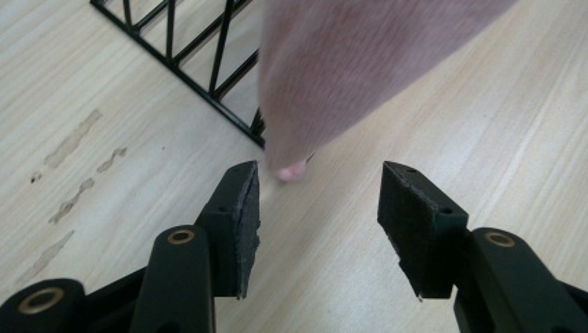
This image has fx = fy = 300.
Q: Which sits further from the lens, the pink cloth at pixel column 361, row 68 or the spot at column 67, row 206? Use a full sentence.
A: Of the spot at column 67, row 206 and the pink cloth at pixel column 361, row 68, the one sitting further away is the spot at column 67, row 206.
